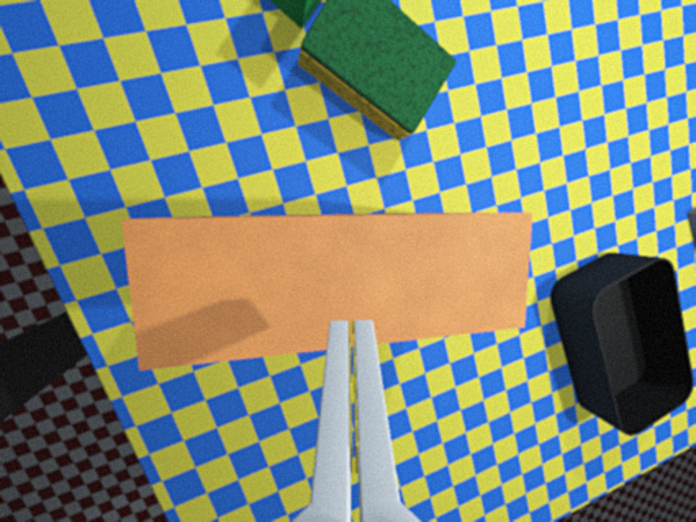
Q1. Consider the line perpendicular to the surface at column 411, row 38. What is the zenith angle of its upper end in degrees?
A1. About 0 deg.

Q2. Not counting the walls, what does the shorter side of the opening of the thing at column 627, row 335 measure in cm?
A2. About 9 cm.

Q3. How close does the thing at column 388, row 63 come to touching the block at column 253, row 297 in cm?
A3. About 6 cm.

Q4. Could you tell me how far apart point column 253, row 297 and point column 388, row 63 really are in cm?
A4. About 19 cm.

